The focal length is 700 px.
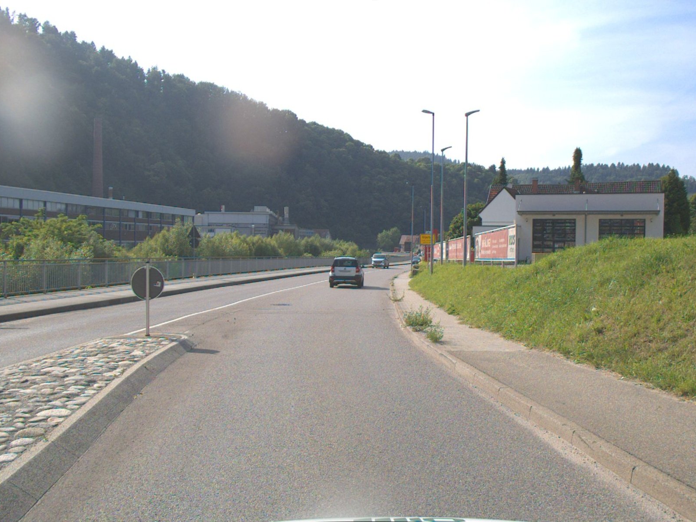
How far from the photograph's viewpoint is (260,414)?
720 cm

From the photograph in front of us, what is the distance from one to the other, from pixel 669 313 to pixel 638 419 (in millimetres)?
3846

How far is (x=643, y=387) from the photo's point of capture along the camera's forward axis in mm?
7594

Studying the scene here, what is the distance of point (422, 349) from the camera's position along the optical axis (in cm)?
1211

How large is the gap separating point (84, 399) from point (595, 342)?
6687 millimetres

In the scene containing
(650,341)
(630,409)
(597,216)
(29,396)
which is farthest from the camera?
(597,216)

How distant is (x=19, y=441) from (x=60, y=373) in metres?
3.33

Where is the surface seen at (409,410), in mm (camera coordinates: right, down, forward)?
(640, 1475, 7253)

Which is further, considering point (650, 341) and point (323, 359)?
point (323, 359)

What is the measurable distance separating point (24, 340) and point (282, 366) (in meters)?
7.34

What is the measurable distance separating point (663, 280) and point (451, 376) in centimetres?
390

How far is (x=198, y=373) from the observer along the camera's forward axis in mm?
9877

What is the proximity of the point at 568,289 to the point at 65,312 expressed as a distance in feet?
50.0

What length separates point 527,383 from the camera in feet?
26.1

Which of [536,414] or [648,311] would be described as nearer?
[536,414]

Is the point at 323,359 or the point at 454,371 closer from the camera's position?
the point at 454,371

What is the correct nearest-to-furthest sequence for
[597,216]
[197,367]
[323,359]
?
[197,367], [323,359], [597,216]

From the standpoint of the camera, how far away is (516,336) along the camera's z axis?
1231 centimetres

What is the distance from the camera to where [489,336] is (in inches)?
515

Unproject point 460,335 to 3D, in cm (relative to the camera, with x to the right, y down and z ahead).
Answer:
(214, 135, 1327)

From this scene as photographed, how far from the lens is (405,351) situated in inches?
478

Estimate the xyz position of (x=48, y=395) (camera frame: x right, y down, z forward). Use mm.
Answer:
(-3091, 1322, 7373)

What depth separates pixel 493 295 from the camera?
17438 mm
